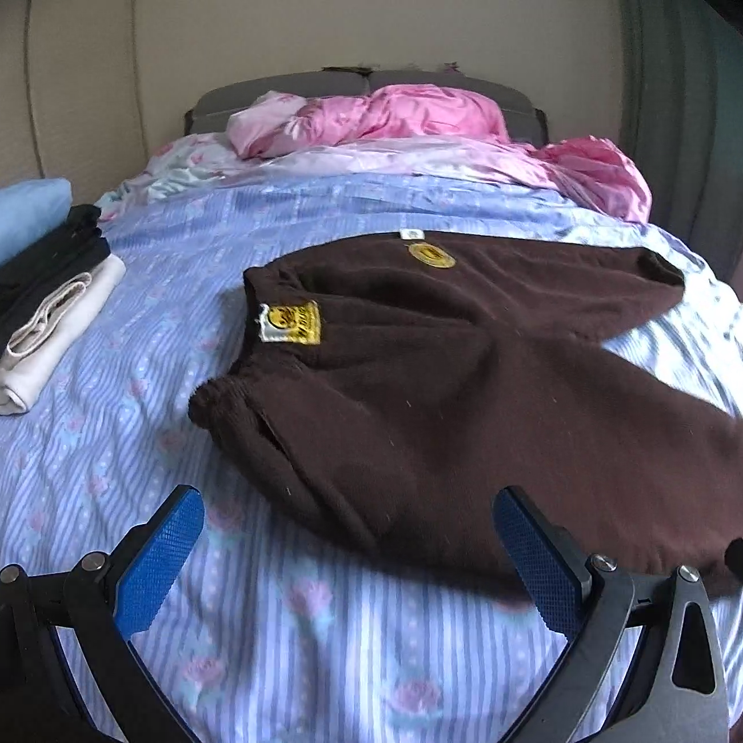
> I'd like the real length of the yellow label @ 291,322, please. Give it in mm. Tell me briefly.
Physically, the yellow label @ 291,322 is about 41 mm in length.
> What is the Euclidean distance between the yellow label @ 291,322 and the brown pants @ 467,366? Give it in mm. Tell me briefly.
The distance from the yellow label @ 291,322 to the brown pants @ 467,366 is 116 mm.
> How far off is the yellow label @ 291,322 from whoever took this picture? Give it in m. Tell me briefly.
Measured from the camera, the yellow label @ 291,322 is 0.229 m away.
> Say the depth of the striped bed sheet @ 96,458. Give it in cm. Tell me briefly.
Seen from the camera, the striped bed sheet @ 96,458 lies at a depth of 19.7 cm.
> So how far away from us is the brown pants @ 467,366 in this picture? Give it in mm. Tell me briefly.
Relative to the camera, the brown pants @ 467,366 sits at a depth of 201 mm.
